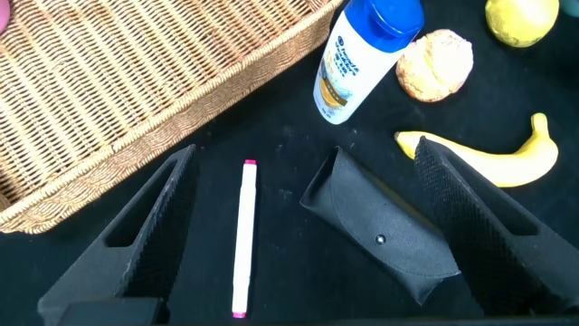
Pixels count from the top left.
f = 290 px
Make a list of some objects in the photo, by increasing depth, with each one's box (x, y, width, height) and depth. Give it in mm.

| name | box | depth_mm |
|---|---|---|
| black leather glasses case | [300, 148, 160, 156] | 282 |
| white marker pen | [233, 159, 24, 159] | 289 |
| wicker basket | [0, 0, 341, 233] | 309 |
| yellow banana | [394, 113, 164, 74] | 312 |

